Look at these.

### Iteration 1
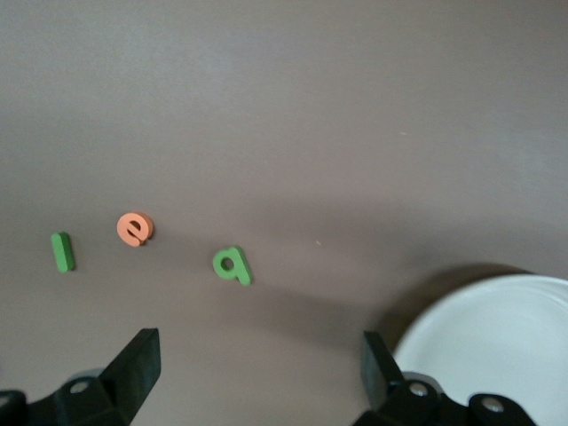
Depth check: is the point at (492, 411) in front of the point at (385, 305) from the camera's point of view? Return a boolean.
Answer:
true
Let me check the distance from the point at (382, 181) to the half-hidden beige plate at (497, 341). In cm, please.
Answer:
16.4 cm

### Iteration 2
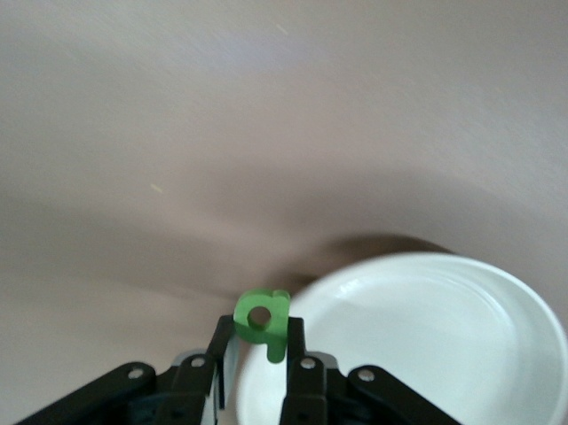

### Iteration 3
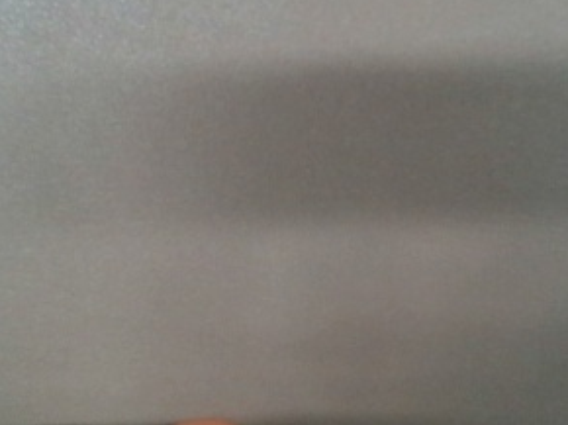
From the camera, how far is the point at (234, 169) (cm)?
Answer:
15.0 cm

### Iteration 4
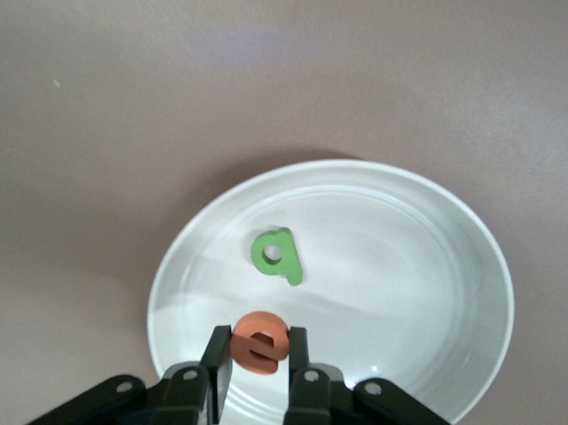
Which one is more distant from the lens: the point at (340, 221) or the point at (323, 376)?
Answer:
the point at (340, 221)

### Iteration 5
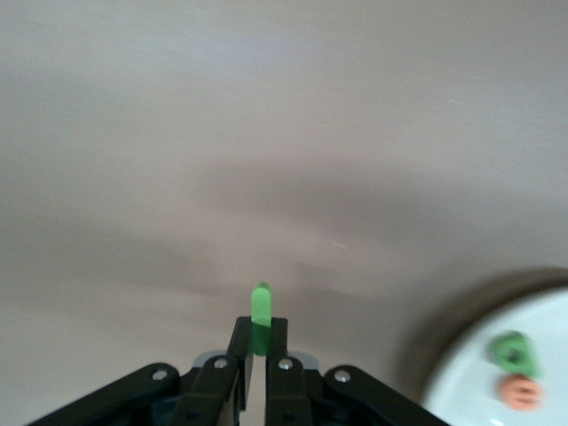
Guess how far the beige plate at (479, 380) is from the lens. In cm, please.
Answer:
23.2 cm

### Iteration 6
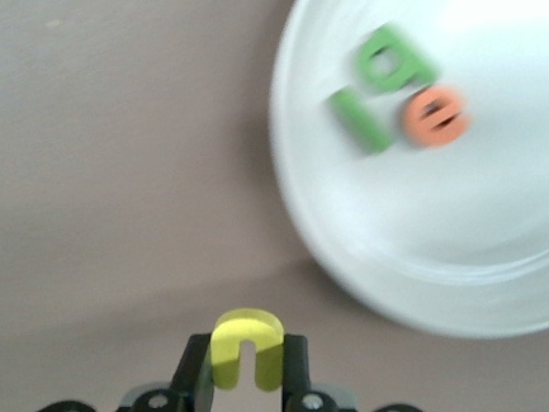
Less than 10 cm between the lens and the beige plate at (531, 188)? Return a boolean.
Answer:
false
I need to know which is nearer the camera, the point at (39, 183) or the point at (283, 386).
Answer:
the point at (283, 386)
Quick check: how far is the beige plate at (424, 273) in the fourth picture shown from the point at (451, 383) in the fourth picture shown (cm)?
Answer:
7.5 cm
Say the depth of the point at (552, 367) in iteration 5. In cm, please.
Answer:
23.0 cm
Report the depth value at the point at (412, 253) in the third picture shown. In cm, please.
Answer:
15.3 cm
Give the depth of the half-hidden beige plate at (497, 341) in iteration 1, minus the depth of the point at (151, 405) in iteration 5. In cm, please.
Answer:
17.8 cm
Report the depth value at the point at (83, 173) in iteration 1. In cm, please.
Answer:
27.0 cm
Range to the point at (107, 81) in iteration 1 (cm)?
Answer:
25.6 cm
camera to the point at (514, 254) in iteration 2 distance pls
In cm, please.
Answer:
20.4 cm
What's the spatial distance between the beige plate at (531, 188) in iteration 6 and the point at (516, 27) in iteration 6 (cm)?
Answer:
7.3 cm
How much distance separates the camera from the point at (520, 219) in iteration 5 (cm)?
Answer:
20.8 cm
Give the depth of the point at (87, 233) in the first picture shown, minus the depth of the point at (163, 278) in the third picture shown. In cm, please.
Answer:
12.4 cm
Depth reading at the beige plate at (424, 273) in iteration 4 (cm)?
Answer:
20.4 cm
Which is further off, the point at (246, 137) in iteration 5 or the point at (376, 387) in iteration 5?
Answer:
the point at (246, 137) in iteration 5
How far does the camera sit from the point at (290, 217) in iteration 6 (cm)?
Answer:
22.5 cm
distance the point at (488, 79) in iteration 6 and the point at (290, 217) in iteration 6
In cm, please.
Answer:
10.6 cm
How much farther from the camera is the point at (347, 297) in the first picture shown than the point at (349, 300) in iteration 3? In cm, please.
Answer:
12.6 cm
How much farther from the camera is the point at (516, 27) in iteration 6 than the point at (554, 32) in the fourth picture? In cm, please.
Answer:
3.0 cm
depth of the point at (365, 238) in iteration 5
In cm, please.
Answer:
21.2 cm
